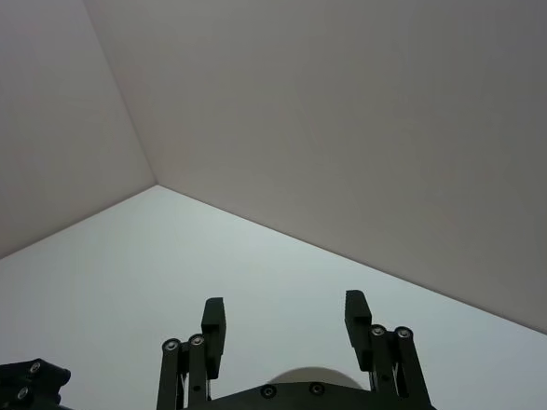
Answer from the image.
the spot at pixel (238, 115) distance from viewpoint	533 mm
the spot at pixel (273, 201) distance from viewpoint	576 mm
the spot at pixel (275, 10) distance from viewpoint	393 mm
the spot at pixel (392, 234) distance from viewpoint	426 mm
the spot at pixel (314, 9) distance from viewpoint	358 mm
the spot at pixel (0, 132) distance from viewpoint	668 mm
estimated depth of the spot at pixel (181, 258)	572 mm
